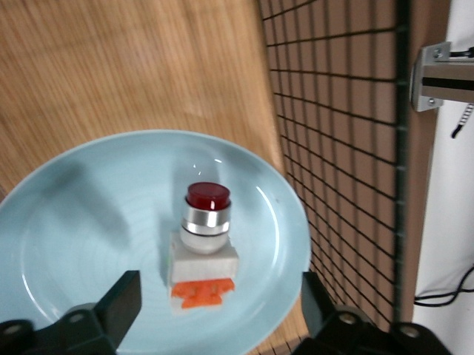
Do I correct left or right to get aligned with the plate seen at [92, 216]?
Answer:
left
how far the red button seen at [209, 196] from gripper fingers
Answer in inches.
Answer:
2.1 inches
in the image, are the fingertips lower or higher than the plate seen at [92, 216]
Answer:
lower
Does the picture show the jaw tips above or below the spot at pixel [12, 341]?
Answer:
above
